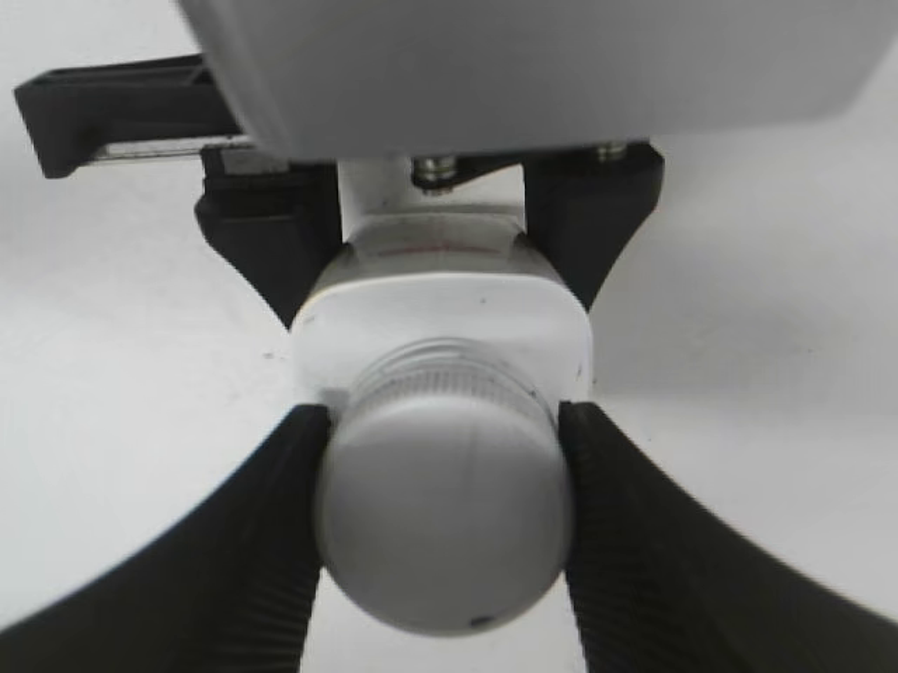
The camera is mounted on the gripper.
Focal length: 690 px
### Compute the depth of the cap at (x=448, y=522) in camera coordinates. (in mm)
94 millimetres

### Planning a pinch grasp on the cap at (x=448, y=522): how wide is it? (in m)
0.035 metres

